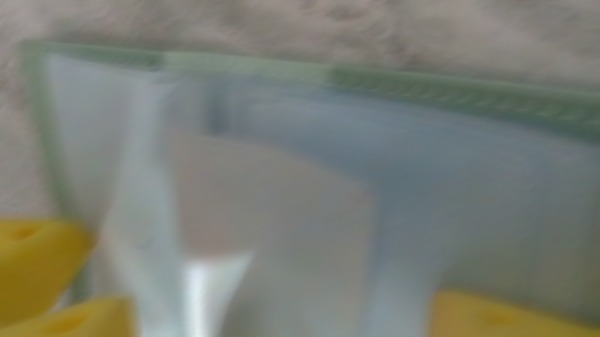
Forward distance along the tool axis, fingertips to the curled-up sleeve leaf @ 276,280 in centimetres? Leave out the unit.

2.0

